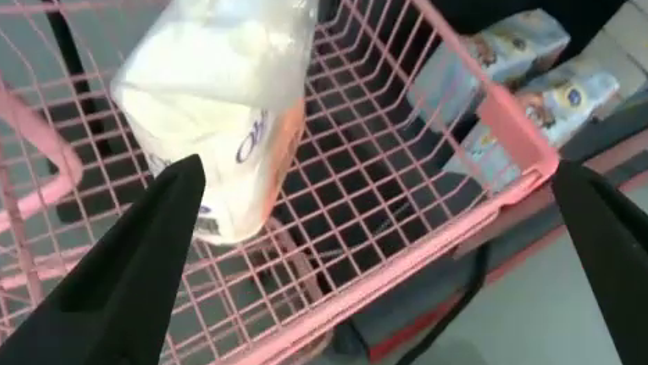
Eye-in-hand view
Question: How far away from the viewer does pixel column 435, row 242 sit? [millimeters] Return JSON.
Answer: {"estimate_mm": 272}

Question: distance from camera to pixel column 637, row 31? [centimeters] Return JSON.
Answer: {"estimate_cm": 59.7}

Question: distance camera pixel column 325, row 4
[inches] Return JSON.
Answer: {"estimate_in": 21.3}

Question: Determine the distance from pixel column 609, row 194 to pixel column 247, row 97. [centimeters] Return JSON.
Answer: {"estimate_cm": 18.8}

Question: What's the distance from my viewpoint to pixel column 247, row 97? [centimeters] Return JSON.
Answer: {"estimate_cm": 25.2}

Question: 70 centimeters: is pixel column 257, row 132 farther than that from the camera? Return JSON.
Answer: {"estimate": false}

